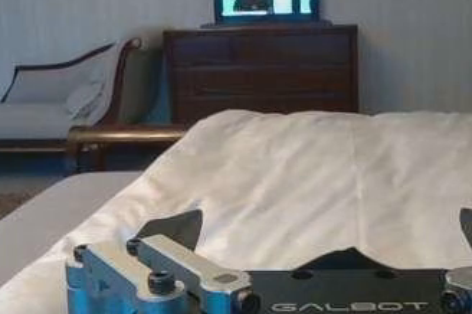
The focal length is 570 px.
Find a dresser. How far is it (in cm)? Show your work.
Location: (268, 68)
Edge pixels: (169, 77), (356, 64)
Apparent span = sqrt((356 - 169)**2 + (77 - 64)**2) = 187 px
Actual span ~ 111.6 cm
Depth = focal length * actual span / apparent span = 570 * 111.6 / 187 = 340.2 cm
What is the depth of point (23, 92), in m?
3.821
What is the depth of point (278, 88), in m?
3.382
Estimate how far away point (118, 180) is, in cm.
179.5
